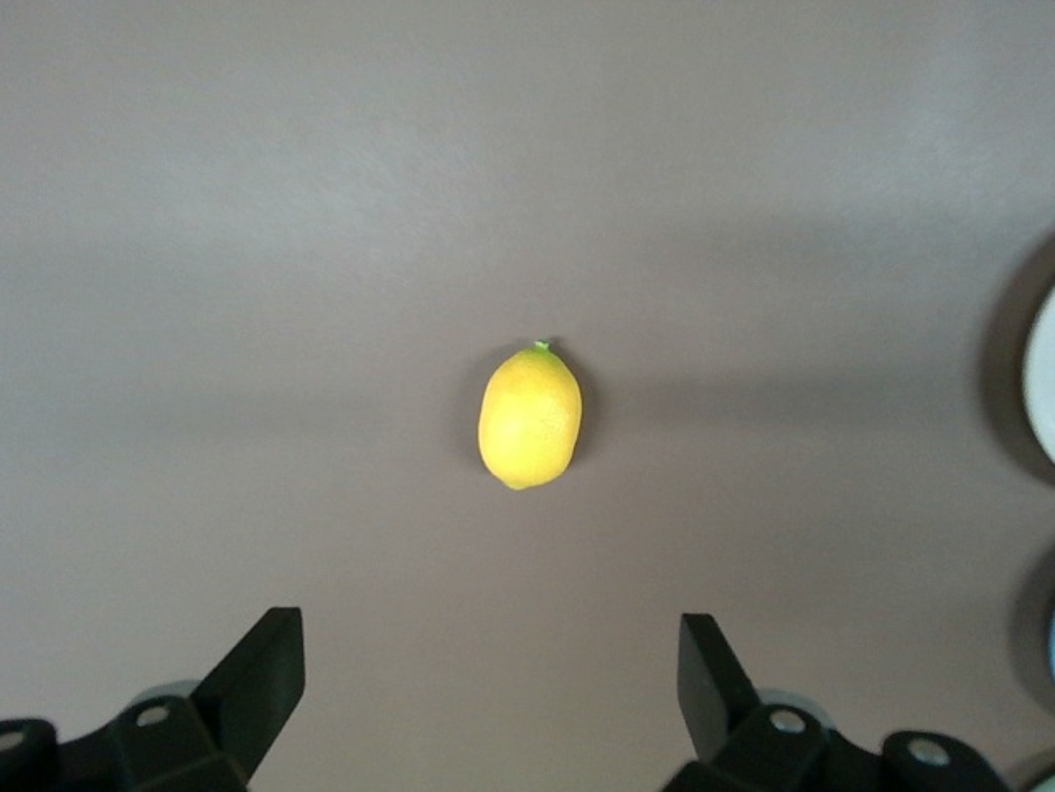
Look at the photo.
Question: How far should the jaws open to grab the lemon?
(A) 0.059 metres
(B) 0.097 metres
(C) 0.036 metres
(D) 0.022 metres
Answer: A

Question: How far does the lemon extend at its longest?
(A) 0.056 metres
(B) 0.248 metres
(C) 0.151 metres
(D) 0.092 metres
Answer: D

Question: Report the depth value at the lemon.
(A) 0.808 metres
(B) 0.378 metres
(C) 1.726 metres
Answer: B

